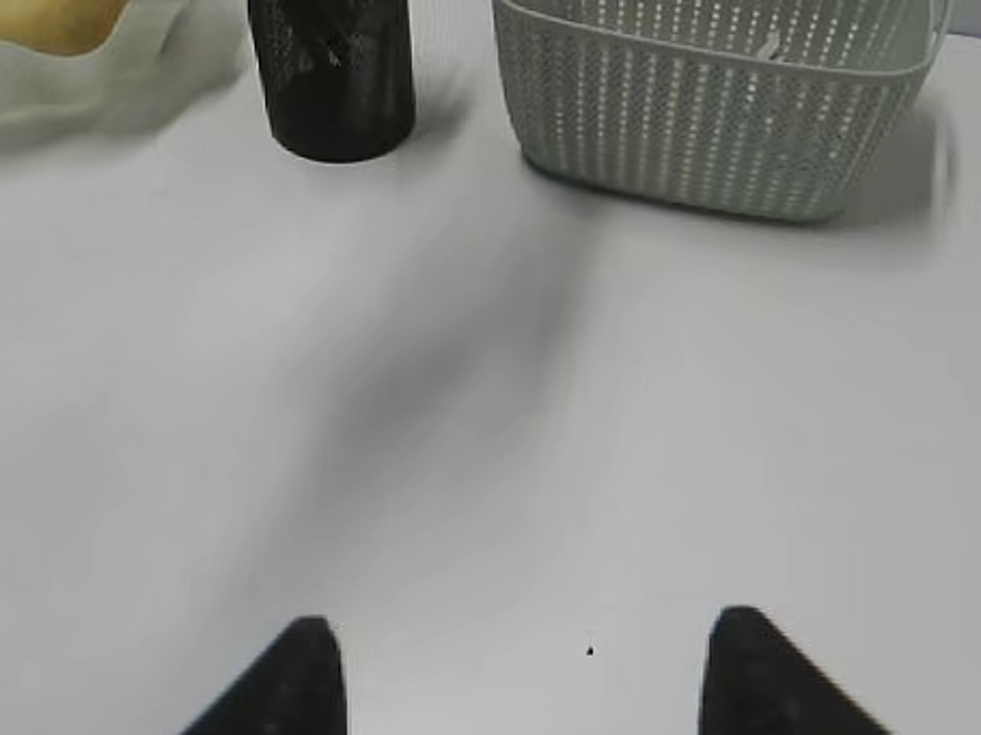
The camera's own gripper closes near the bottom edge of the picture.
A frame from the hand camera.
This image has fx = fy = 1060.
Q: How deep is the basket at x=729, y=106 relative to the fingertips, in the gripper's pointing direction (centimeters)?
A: 37.8
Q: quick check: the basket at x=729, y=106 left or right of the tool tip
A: right
